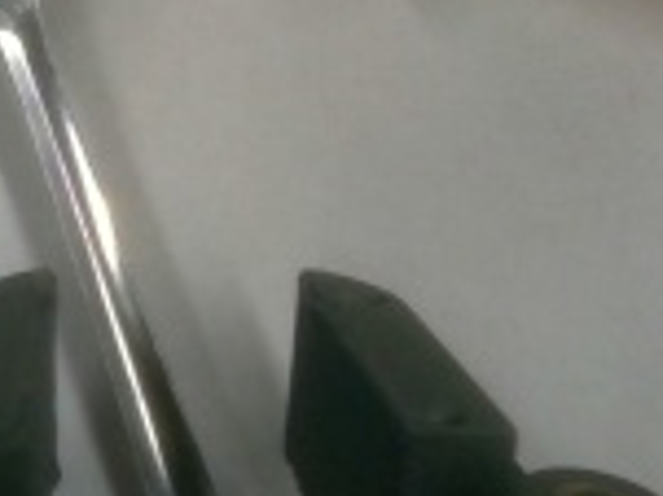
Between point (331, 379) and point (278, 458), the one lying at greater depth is point (278, 458).
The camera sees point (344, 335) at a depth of 0.09 m.
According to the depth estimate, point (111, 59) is 0.12 m from the camera.
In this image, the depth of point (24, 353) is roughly 0.08 m.
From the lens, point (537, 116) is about 0.14 m away.
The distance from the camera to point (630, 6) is 0.14 m.
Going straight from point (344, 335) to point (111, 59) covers 0.06 m.
